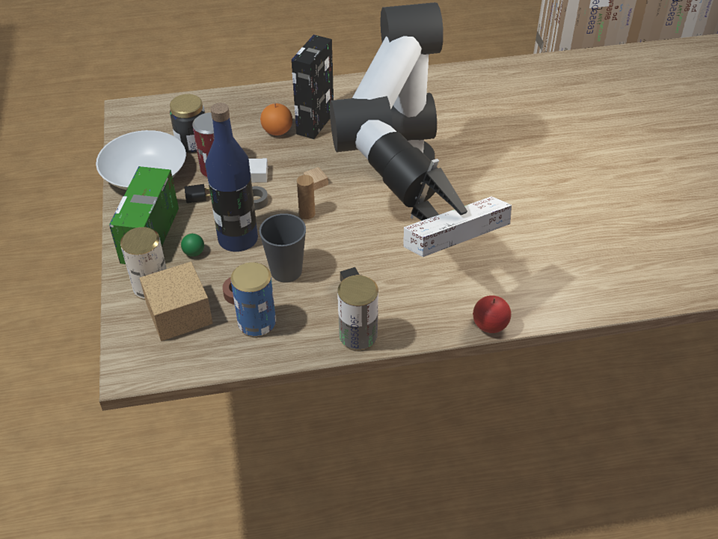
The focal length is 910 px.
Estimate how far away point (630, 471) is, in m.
2.135
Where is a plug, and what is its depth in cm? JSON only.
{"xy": [196, 193], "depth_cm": 177.2}
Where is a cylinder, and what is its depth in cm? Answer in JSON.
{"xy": [306, 197], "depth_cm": 171.1}
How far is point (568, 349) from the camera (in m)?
2.387
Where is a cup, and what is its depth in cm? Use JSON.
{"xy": [283, 256], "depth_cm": 157.7}
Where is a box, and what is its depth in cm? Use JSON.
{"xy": [313, 85], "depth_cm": 182.8}
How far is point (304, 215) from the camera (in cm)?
174.6
